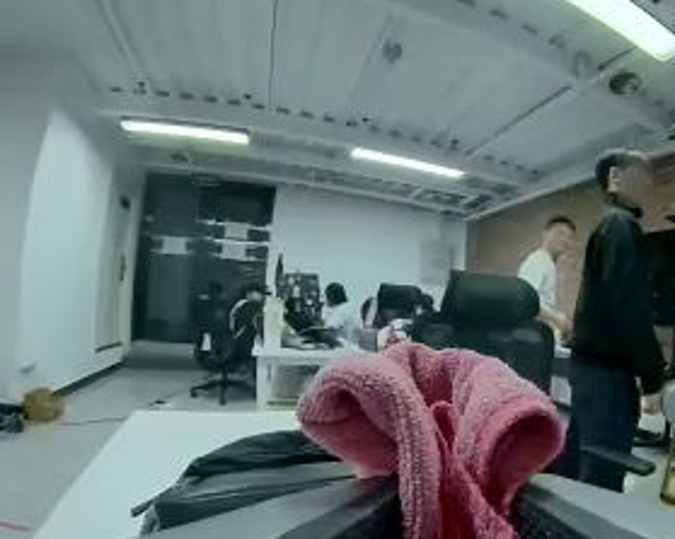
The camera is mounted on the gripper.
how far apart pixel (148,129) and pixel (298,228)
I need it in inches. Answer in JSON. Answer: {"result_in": 86.9}
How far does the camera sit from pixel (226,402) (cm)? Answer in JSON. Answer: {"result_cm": 336.7}
